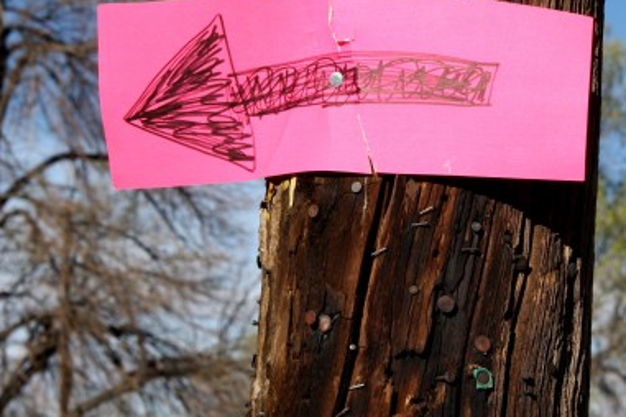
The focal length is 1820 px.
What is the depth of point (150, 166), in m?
1.106
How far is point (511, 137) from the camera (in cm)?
102.1
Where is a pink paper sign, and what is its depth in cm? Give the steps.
Pixel: (340, 84)
Opposite edges: (104, 84), (587, 84)
Apparent size = 587 − 104 = 483 px
True size ≈ 27.6 cm
Distance from the camera = focal length × true size / apparent size = 1820 × 27.6 / 483 = 104.0 cm
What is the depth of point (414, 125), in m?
1.026
